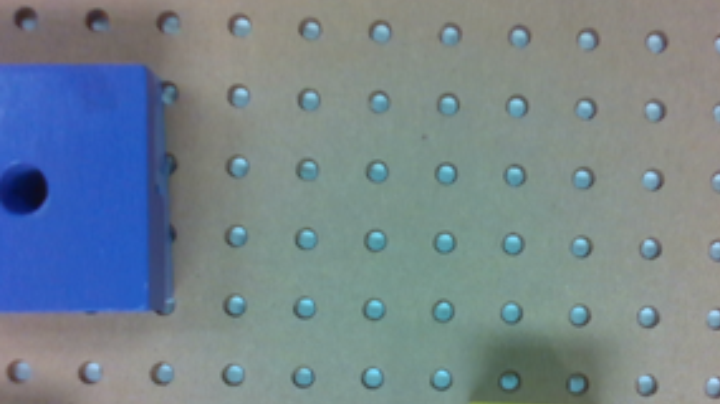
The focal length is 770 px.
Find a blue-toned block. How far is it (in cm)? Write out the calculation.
Pixel: (84, 238)
Edges: (87, 66), (87, 309)
Apparent size = 309 − 66 = 243 px
Real size ≈ 7.8 cm
Depth = focal length × real size / apparent size = 770 × 7.8 / 243 = 24.7 cm
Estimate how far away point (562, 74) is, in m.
0.29
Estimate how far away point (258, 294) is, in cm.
28.3
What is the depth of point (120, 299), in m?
0.25
